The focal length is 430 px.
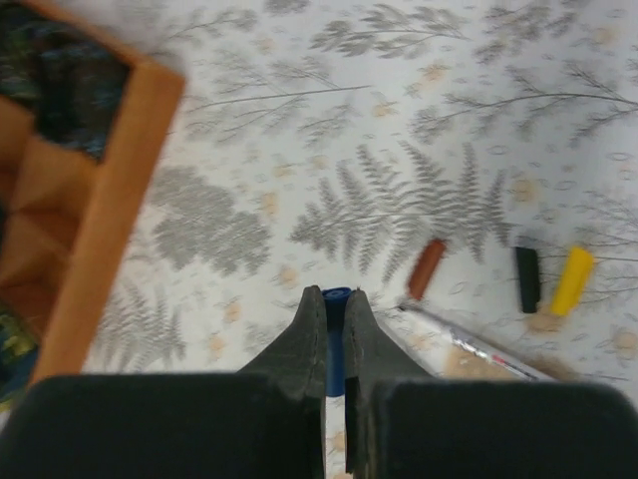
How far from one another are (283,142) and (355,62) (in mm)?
78

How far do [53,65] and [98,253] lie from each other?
153 millimetres

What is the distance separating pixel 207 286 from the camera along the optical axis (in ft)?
1.213

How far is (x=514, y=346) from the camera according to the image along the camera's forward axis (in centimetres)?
26.9

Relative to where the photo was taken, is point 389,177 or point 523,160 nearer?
point 523,160

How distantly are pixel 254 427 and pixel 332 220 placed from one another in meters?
0.286

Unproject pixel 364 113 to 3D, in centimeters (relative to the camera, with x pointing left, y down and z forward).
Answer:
(-3.2, -8.8, 30.1)

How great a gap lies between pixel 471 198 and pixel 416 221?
0.039 metres

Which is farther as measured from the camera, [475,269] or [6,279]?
[6,279]

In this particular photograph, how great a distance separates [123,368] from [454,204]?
0.343 metres

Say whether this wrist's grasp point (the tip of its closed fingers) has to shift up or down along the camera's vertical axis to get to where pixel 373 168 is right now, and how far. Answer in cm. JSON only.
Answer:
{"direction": "up", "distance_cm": 6.9}

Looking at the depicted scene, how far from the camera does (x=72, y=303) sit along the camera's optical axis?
38.4 centimetres

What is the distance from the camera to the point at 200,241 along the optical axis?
1.214 feet

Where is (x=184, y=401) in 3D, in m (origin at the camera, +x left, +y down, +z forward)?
(0.010, 0.013, 0.034)

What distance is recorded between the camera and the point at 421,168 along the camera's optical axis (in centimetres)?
28.7

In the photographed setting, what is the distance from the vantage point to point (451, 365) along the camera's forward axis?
0.942ft

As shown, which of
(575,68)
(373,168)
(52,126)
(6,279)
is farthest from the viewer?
(6,279)

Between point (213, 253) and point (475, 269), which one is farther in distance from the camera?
point (213, 253)

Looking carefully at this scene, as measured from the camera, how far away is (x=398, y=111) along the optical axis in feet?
0.955

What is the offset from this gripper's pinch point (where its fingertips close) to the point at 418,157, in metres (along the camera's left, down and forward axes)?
(-0.060, -0.074, 0.138)

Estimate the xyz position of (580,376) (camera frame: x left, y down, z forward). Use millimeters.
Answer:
(-160, 84, 254)

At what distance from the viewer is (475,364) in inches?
11.03

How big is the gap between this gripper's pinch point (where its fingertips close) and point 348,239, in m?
0.166

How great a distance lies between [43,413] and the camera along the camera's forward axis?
34mm

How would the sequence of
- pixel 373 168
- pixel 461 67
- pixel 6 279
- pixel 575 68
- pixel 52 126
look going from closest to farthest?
pixel 575 68
pixel 461 67
pixel 373 168
pixel 52 126
pixel 6 279

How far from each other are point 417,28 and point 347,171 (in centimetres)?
10.4

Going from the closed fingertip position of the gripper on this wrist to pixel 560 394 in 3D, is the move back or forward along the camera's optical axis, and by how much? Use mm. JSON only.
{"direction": "back", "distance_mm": 117}
